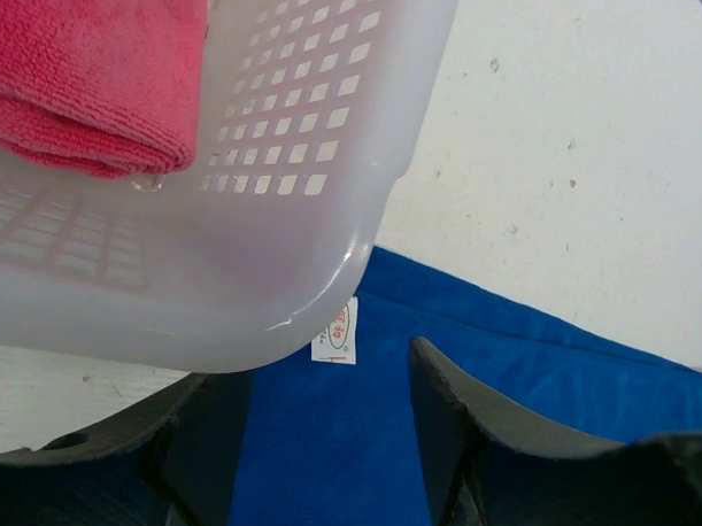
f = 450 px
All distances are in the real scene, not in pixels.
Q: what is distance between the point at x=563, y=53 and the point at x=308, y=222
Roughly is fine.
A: 283 millimetres
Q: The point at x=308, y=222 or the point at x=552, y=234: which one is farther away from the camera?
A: the point at x=552, y=234
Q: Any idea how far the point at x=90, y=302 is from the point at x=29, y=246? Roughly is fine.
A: 25 millimetres
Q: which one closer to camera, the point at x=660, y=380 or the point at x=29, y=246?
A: the point at x=29, y=246
